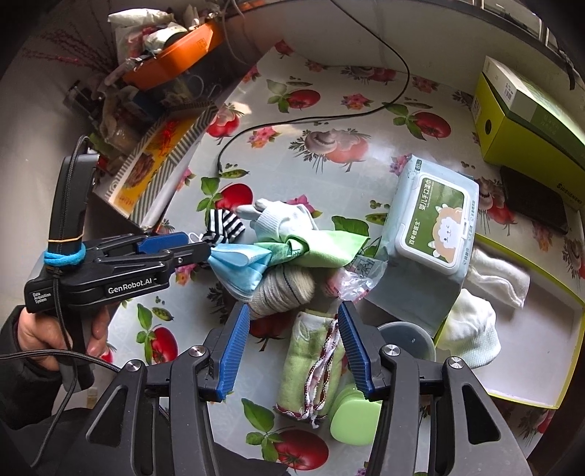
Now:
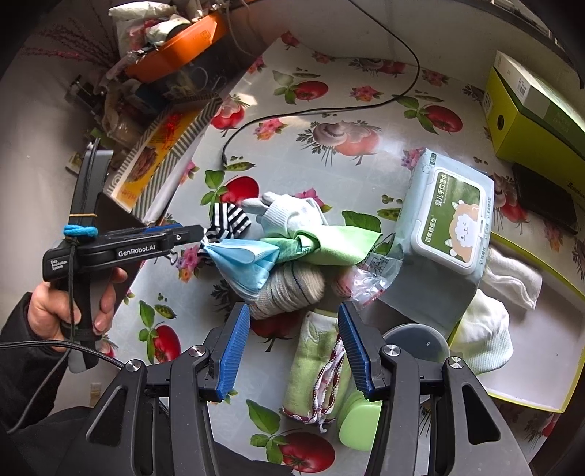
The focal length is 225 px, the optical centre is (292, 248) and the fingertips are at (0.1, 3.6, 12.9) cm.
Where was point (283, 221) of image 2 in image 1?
[275, 226]
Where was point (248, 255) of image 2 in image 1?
[242, 258]
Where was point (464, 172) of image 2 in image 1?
[449, 177]
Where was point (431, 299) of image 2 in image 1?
[416, 298]
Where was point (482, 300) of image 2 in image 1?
[467, 299]
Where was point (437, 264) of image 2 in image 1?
[420, 265]
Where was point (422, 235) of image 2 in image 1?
[406, 238]
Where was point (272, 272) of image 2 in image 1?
[265, 275]
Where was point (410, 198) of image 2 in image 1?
[396, 203]
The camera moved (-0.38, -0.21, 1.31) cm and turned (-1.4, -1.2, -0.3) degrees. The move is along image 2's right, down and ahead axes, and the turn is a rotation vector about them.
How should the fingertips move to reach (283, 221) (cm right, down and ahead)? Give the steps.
Match in image 1: (275, 226)
Lens distortion: small
Corrected for the turn = (275, 226) rotated by (1.4, 1.2, 0.3) degrees = (280, 220)
Disparity in x = 280 − 283 = -3 px, too small to triangulate
Depth by eye ≈ 21.8 cm
Right of the camera = (x − centre x) × depth / focal length = (283 − 292) × 21.8 / 225 = -0.9 cm
Down from the camera = (y − centre y) × depth / focal length = (221 − 248) × 21.8 / 225 = -2.6 cm
Offset = (right, down, depth) − fingertips = (-0.9, -2.6, 21.8) − (0.1, 3.6, 12.9) = (-1.0, -6.2, 8.9) cm
Would closing now pinch that exact spot? no
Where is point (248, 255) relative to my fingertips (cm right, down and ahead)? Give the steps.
Match in image 1: (242, 258)
Lens distortion: small
Corrected for the turn = (242, 258) rotated by (1.4, 1.2, 0.3) degrees = (247, 252)
Disparity in y = 252 − 255 = -3 px, too small to triangulate
Depth by eye ≈ 19.9 cm
Right of the camera = (x − centre x) × depth / focal length = (248 − 292) × 19.9 / 225 = -3.9 cm
Down from the camera = (y − centre y) × depth / focal length = (255 − 248) × 19.9 / 225 = 0.6 cm
Offset = (right, down, depth) − fingertips = (-3.9, 0.6, 19.9) − (0.1, 3.6, 12.9) = (-4.0, -3.0, 7.0) cm
Would closing now pinch that exact spot? no
